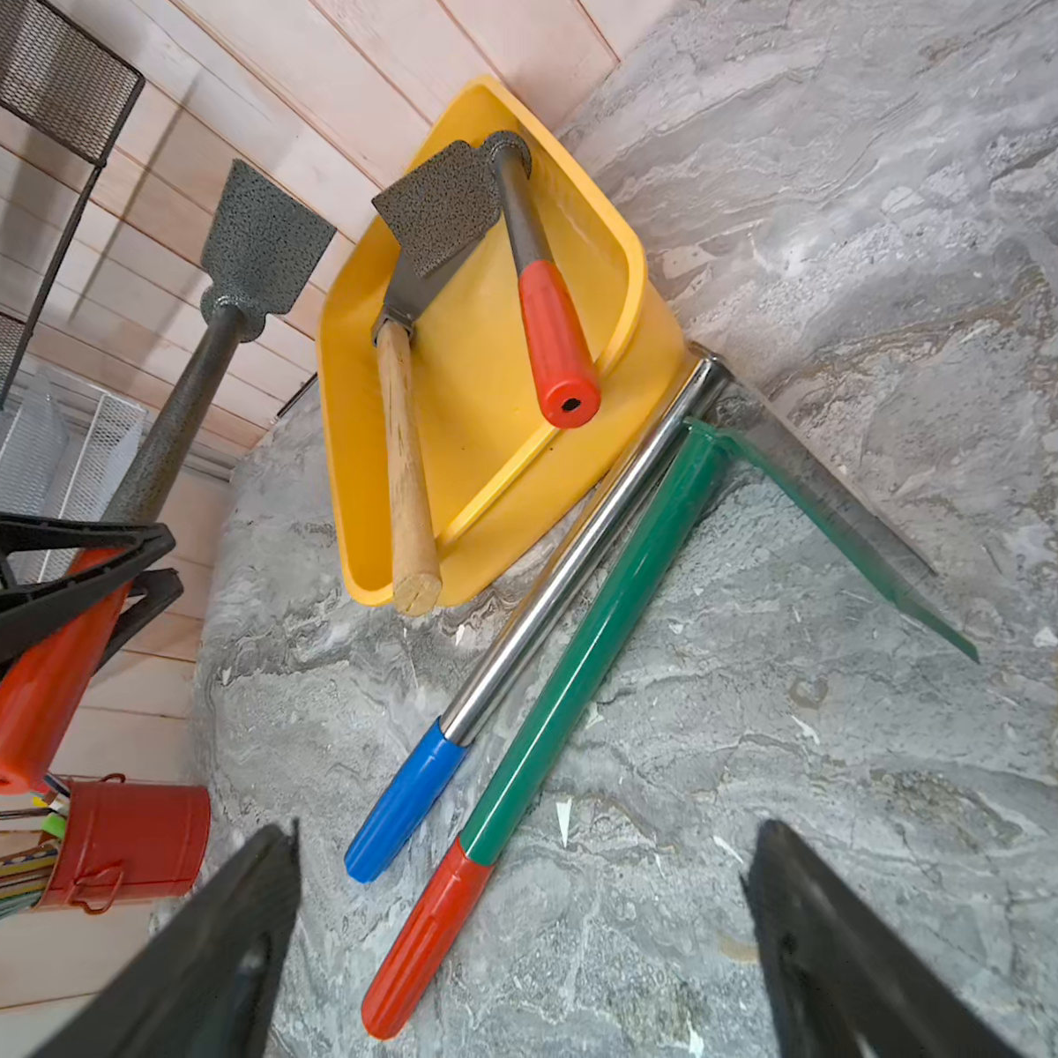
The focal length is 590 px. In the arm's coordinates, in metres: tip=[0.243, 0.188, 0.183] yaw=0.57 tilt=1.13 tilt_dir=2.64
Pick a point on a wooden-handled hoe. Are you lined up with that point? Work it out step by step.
Wooden-handled hoe: at (406, 458)
Going straight down, the gripper lands at: (888, 850)
Offset right in the image ~ -0.194 m
Offset up in the image ~ 0.193 m
Image right, in the arm's axes = (cos(yaw), sin(yaw)) = (cos(0.57), sin(0.57)) = (0.842, 0.540)
Image up, in the arm's axes = (-sin(yaw), cos(yaw)) = (-0.540, 0.842)
Move = offset right * image right + offset up * image up = -0.194 * (0.842, 0.540) + 0.193 * (-0.540, 0.842) = (-0.268, 0.058) m
Target = tip + move = (0.243, 0.188) + (-0.268, 0.058) = (-0.025, 0.246) m
Distance to move = sqrt((-0.268)**2 + 0.058**2) = 0.274 m
Lined up (within 0.02 m)? 0.274 >= 0.02, so no
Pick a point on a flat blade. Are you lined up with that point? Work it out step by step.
Flat blade: at (266, 239)
Going straight down, the gripper lands at: (888, 850)
Offset right in the image ~ -0.270 m
Offset up in the image ~ 0.359 m
Image right, in the arm's axes = (cos(yaw), sin(yaw)) = (cos(0.57), sin(0.57)) = (0.842, 0.540)
Image up, in the arm's axes = (-sin(yaw), cos(yaw)) = (-0.540, 0.842)
Move = offset right * image right + offset up * image up = -0.270 * (0.842, 0.540) + 0.359 * (-0.540, 0.842) = (-0.421, 0.156) m
Target = tip + move = (0.243, 0.188) + (-0.421, 0.156) = (-0.178, 0.344) m
Distance to move = sqrt((-0.421)**2 + 0.156**2) = 0.449 m
Lined up (within 0.02 m)? 0.449 >= 0.02, so no
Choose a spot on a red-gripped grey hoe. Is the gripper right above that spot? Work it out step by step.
Red-gripped grey hoe: at (555, 339)
Going straight down, the gripper lands at: (888, 850)
Offset right in the image ~ -0.054 m
Offset up in the image ~ 0.179 m
Image right, in the arm's axes = (cos(yaw), sin(yaw)) = (cos(0.57), sin(0.57)) = (0.842, 0.540)
Image up, in the arm's axes = (-sin(yaw), cos(yaw)) = (-0.540, 0.842)
Move = offset right * image right + offset up * image up = -0.054 * (0.842, 0.540) + 0.179 * (-0.540, 0.842) = (-0.142, 0.122) m
Target = tip + move = (0.243, 0.188) + (-0.142, 0.122) = (0.101, 0.310) m
Distance to move = sqrt((-0.142)**2 + 0.122**2) = 0.187 m
Lined up (within 0.02 m)? 0.187 >= 0.02, so no
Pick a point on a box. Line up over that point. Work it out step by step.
Box: at (473, 413)
Going straight down, the gripper lands at: (888, 850)
Offset right in the image ~ -0.216 m
Offset up in the image ~ 0.270 m
Image right, in the arm's axes = (cos(yaw), sin(yaw)) = (cos(0.57), sin(0.57)) = (0.842, 0.540)
Image up, in the arm's axes = (-sin(yaw), cos(yaw)) = (-0.540, 0.842)
Move = offset right * image right + offset up * image up = -0.216 * (0.842, 0.540) + 0.270 * (-0.540, 0.842) = (-0.328, 0.111) m
Target = tip + move = (0.243, 0.188) + (-0.328, 0.111) = (-0.085, 0.299) m
Distance to move = sqrt((-0.328)**2 + 0.111**2) = 0.346 m
Lined up before the move (within 0.02 m)? 0.346 >= 0.02, so no
